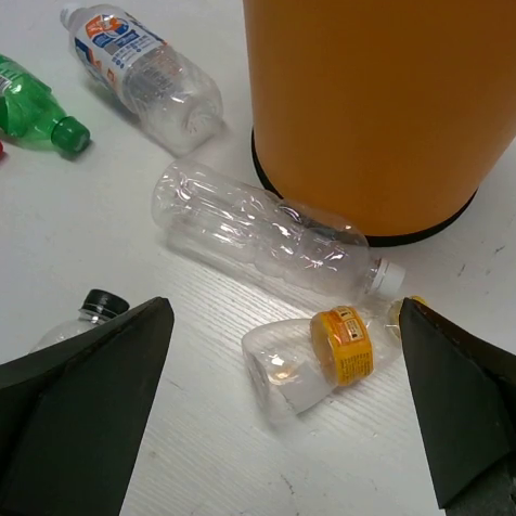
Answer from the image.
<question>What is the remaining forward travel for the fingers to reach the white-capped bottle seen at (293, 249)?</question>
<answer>15.6 centimeters</answer>
